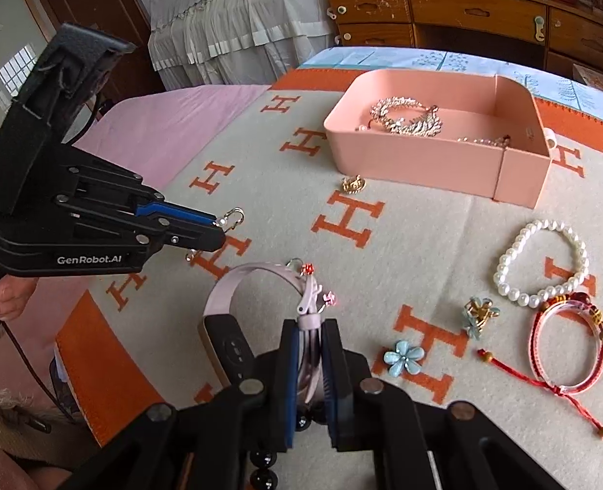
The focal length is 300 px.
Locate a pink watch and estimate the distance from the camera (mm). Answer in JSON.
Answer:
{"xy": [230, 337], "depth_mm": 134}

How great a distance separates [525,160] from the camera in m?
0.15

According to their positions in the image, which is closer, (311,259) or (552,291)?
(552,291)

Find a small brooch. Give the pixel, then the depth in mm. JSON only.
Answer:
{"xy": [478, 312], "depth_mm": 137}

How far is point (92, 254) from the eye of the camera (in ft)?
0.36

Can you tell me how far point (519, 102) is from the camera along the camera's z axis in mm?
199

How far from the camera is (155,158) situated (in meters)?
0.70

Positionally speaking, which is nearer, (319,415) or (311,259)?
(319,415)

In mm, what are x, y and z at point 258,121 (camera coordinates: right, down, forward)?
(-56, -158, 358)

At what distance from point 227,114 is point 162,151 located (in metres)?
0.20

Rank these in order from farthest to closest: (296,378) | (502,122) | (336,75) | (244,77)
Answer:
(244,77) > (336,75) > (502,122) > (296,378)

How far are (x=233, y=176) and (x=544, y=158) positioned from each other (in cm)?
27.8

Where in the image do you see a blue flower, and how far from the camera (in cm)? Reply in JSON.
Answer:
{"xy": [402, 357], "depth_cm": 14.0}

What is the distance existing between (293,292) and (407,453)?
0.489 ft

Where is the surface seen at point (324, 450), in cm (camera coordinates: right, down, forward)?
(1.2, 10.9, 13.2)

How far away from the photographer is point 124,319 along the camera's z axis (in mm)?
233

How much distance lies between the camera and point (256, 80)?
1.37m

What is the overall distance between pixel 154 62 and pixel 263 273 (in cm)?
231.7

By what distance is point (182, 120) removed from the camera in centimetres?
79.6

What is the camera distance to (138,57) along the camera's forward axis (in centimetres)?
233.0

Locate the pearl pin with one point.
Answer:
(230, 219)
